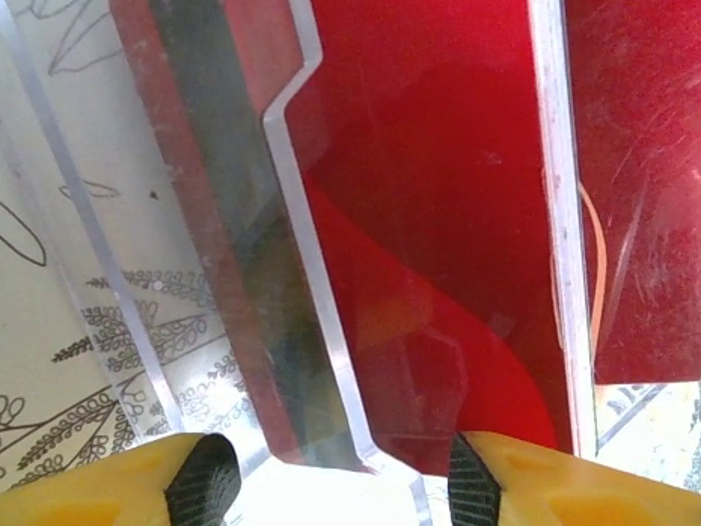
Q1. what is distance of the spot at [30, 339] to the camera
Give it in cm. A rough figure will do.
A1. 8

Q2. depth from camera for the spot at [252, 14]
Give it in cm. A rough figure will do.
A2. 7

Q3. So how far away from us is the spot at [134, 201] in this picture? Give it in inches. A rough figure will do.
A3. 4

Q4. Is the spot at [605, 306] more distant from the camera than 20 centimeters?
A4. No

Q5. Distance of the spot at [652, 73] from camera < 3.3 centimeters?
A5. No

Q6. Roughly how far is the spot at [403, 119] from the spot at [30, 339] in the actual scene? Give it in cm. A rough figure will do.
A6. 6

